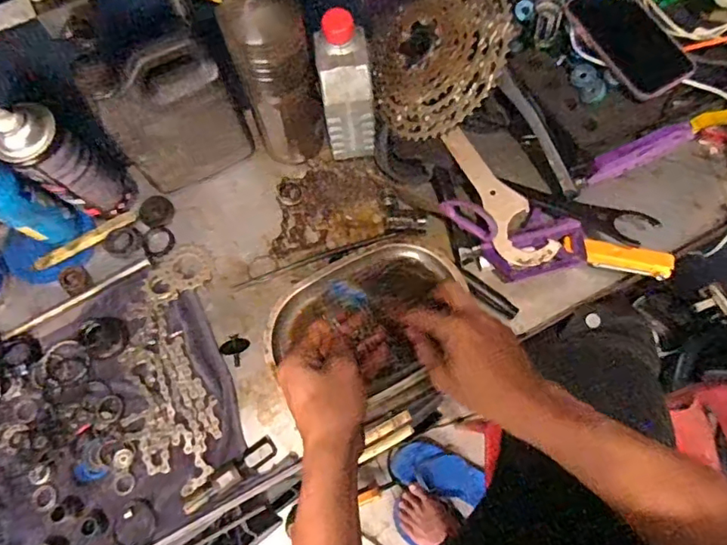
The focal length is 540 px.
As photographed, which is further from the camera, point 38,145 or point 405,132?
point 405,132

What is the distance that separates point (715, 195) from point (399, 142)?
370 millimetres

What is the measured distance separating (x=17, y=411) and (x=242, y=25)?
0.46 metres

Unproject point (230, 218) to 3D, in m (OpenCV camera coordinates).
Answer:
(-0.158, -0.065, 0.654)

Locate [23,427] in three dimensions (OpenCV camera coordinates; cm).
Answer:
(-35.5, 16.2, 58.7)

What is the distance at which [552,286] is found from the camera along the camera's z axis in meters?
0.61

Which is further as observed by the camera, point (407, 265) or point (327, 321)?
point (407, 265)

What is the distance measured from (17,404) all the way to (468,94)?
0.58 metres

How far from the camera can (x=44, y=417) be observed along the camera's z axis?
59.2 cm

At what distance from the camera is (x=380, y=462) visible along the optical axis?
1.34 metres

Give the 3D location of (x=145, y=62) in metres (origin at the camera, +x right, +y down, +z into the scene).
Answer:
(-0.204, -0.198, 0.510)

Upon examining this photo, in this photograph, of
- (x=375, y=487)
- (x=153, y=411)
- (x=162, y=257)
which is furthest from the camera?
(x=375, y=487)

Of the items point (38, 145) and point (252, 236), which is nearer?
point (38, 145)

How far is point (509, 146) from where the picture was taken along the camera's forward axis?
66.5 cm

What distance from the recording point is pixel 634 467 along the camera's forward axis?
40.7 centimetres

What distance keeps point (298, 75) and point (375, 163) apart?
162 mm

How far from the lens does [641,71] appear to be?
2.295 feet

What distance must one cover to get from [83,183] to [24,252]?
135 mm

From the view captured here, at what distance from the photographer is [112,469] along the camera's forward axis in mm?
563

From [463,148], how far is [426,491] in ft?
3.02

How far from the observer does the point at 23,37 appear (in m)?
0.47

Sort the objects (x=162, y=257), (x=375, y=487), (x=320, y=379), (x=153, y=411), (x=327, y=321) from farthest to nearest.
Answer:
(x=375, y=487), (x=162, y=257), (x=153, y=411), (x=327, y=321), (x=320, y=379)

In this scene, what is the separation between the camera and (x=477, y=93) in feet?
1.85
